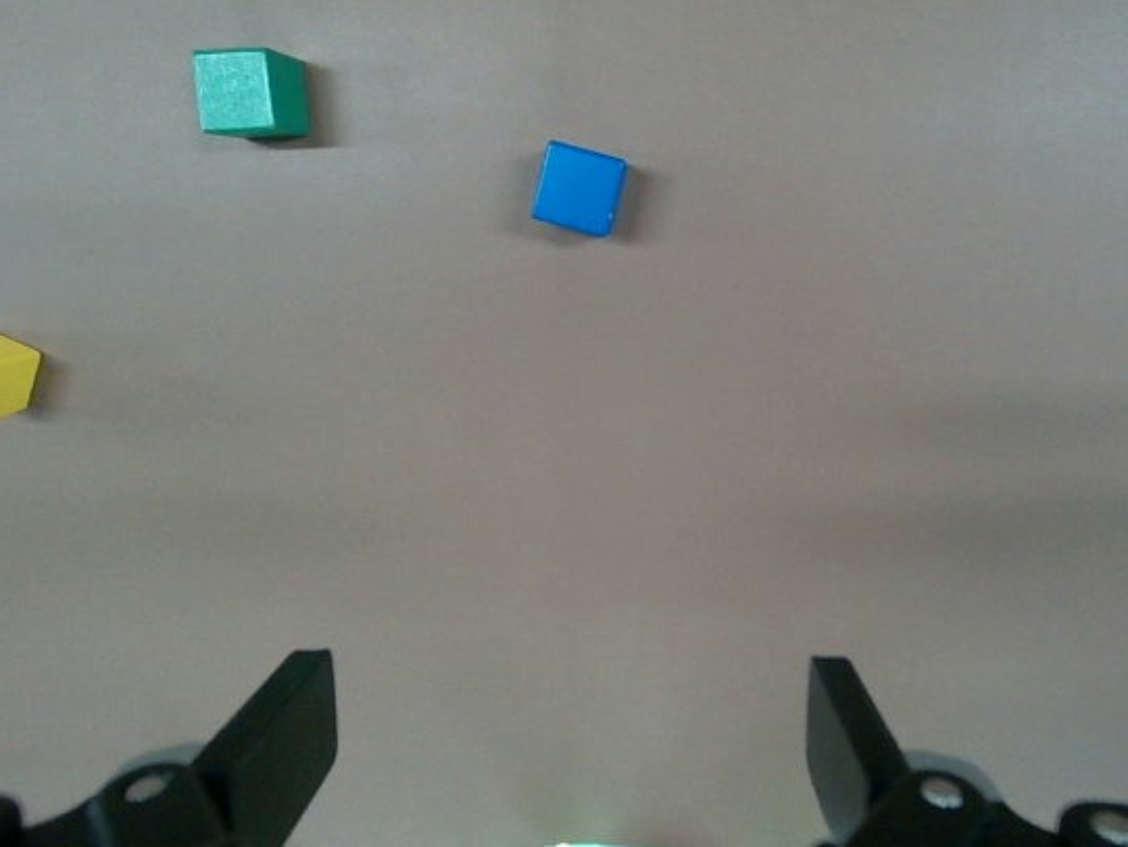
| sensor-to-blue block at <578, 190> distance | 19.1in |
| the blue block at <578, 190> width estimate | 1.9in |
